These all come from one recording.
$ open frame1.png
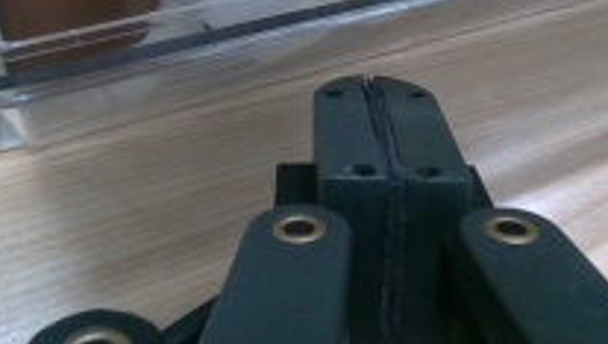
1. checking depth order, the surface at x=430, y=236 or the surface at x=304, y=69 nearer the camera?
The surface at x=430, y=236
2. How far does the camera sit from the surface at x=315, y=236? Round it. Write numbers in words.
Eight centimetres
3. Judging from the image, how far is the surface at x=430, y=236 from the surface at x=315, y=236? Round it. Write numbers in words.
Two centimetres
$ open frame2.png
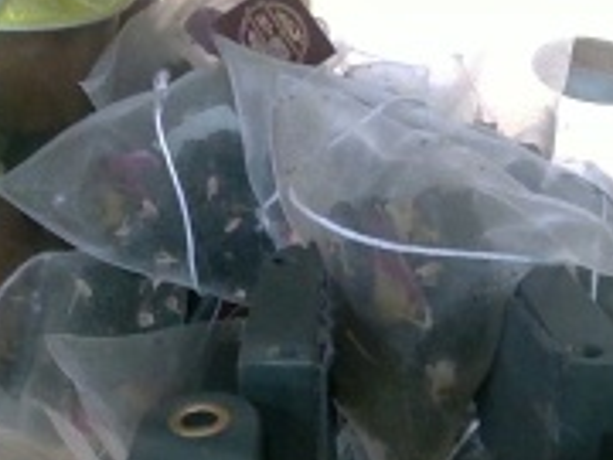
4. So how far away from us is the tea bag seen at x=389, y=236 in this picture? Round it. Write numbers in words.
Nine centimetres
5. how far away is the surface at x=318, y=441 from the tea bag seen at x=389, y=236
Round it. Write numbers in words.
Three centimetres
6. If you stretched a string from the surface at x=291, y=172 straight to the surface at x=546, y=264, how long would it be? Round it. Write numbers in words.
Four centimetres
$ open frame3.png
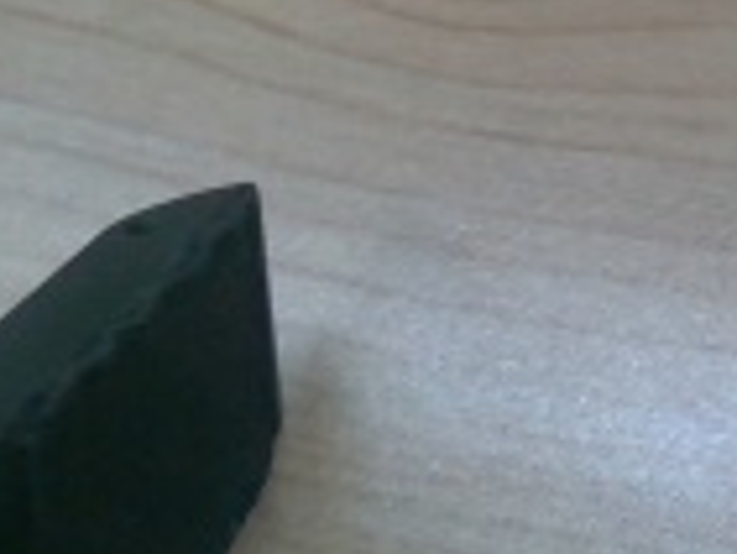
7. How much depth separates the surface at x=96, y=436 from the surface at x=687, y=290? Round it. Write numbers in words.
Four centimetres
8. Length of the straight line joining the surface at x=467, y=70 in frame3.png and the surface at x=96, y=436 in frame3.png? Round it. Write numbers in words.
Six centimetres
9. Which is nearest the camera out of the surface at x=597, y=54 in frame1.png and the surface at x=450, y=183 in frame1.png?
The surface at x=450, y=183 in frame1.png
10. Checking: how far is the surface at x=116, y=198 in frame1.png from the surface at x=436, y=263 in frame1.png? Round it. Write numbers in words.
Eleven centimetres
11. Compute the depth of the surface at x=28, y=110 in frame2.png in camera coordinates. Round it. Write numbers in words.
Fifteen centimetres
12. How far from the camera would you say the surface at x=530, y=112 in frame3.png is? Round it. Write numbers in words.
Twelve centimetres
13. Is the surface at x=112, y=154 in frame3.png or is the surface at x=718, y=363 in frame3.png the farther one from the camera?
The surface at x=112, y=154 in frame3.png
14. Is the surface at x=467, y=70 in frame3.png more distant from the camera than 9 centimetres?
Yes
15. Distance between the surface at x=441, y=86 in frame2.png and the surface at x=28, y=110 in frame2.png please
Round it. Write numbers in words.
Eight centimetres
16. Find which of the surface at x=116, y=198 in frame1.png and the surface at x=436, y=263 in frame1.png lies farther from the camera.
The surface at x=116, y=198 in frame1.png
